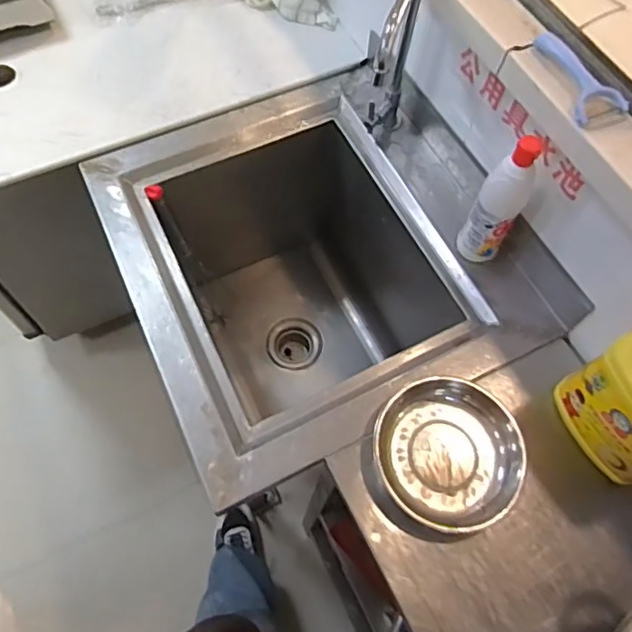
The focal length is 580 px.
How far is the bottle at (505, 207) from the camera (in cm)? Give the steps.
Opposite edges: (534, 135), (470, 262)
Real size ≈ 19.8 cm
Size in pixels = √((534 - 470)² + (262 - 135)²) = 142 px
Distance from the camera = focal length × real size / size in pixels = 580 × 19.8 / 142 = 80.9 cm
